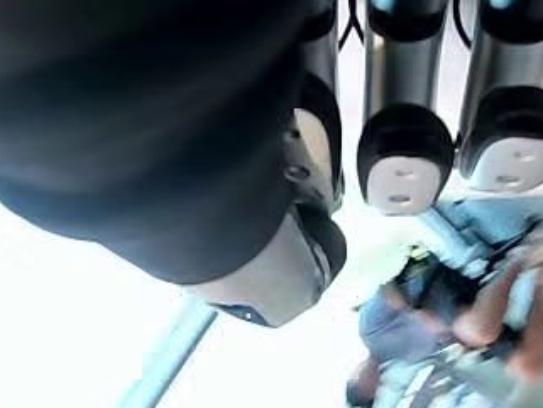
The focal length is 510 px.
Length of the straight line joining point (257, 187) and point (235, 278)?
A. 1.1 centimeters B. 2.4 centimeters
B.
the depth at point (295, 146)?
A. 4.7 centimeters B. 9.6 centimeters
B.
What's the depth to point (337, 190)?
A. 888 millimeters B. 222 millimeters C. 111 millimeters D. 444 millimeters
C.
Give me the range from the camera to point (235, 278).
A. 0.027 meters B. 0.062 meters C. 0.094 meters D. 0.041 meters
C.
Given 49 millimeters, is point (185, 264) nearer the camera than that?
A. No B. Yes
A.
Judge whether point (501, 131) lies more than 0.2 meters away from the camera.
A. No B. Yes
A.
